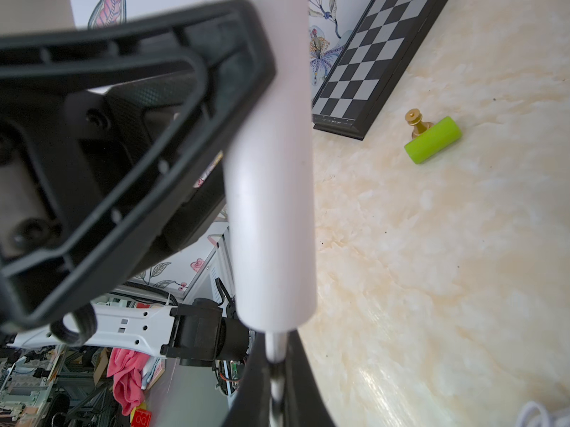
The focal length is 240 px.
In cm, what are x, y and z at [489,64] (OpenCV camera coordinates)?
(25.5, -17.4, 30.3)

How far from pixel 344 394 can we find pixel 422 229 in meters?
0.207

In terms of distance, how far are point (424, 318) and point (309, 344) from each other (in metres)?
0.164

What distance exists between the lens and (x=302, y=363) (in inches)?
2.98

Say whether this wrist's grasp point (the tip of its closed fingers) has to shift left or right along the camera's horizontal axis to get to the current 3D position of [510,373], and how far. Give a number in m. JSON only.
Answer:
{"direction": "right", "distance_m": 0.186}

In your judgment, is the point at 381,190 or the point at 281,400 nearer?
the point at 281,400

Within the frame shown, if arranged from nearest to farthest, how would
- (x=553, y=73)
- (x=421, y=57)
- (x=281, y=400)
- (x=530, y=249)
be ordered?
(x=281, y=400), (x=530, y=249), (x=553, y=73), (x=421, y=57)

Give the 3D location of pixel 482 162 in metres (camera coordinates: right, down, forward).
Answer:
(0.218, -0.053, 0.272)

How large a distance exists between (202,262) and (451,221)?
2.117 feet

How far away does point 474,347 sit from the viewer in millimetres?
227

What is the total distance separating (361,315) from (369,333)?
0.021m

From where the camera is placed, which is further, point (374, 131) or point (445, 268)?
point (374, 131)

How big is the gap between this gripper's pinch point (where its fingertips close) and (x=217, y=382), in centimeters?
48.1

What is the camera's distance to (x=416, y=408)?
242 millimetres

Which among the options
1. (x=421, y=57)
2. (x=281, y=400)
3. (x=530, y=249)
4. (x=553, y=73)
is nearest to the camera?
(x=281, y=400)

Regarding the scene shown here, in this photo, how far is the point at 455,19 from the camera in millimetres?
363

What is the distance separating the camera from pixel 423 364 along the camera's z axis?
0.822ft

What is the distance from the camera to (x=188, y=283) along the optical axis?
743 mm

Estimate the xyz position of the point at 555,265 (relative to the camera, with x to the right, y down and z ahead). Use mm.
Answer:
(223, 40, 208)

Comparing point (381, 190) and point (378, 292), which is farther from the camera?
point (381, 190)

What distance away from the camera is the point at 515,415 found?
0.198 metres

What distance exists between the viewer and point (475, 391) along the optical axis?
0.218m

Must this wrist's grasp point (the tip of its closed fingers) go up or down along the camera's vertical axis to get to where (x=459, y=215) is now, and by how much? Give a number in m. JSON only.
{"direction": "up", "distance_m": 0.046}

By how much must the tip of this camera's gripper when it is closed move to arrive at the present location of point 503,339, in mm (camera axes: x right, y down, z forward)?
(189, 53, 119)

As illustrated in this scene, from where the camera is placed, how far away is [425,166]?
31.8 centimetres

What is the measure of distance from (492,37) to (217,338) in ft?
1.786

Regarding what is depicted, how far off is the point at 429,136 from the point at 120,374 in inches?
34.75
